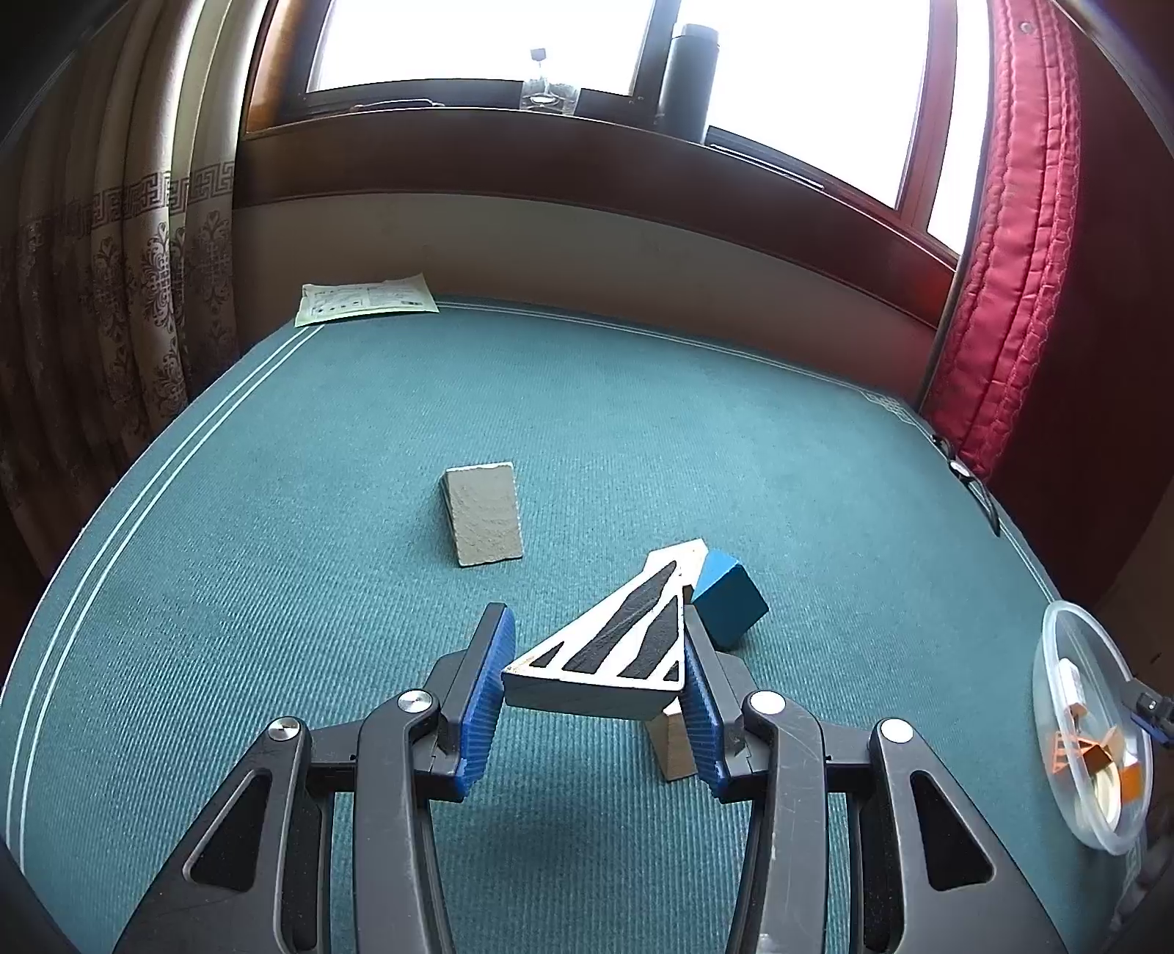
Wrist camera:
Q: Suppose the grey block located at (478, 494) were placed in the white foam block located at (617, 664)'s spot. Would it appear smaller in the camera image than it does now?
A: No
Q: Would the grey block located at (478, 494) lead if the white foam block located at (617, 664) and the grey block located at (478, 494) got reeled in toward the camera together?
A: No
